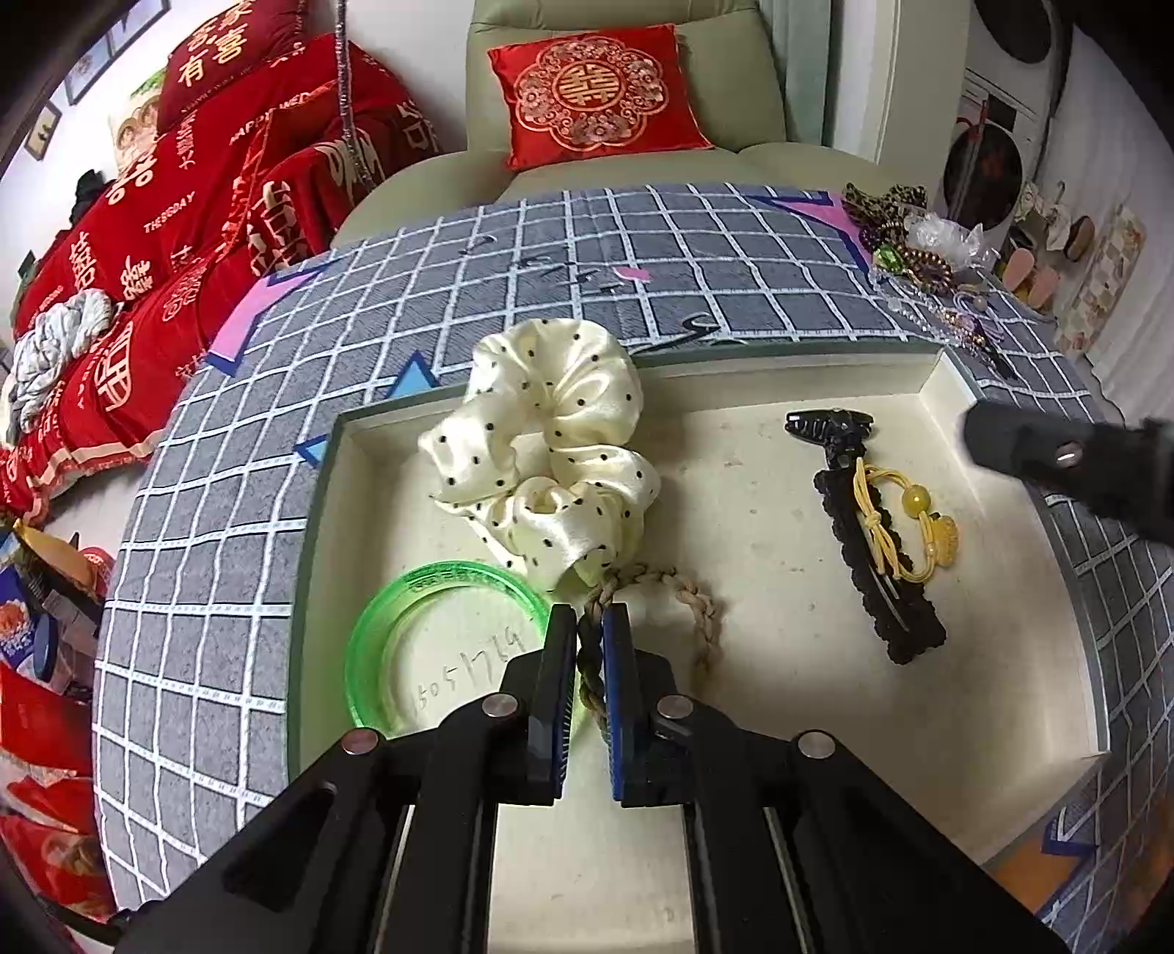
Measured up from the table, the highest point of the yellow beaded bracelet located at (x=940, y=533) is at 2.2 cm.
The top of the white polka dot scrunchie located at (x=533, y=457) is 5.3 cm above the table.
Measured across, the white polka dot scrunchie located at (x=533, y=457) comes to 6.2 cm.
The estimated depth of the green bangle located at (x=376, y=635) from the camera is 14.3 cm.
